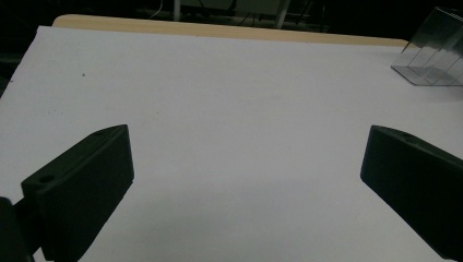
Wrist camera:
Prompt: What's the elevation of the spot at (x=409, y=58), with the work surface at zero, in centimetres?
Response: 2.6 centimeters.

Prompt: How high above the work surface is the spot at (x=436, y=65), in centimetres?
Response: 3.5 centimeters.

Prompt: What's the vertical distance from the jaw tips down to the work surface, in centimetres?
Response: 8.5 centimeters.

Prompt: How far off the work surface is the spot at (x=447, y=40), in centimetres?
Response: 7.3 centimeters.

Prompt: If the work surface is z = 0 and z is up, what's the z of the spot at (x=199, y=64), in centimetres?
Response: 0.0 centimeters.

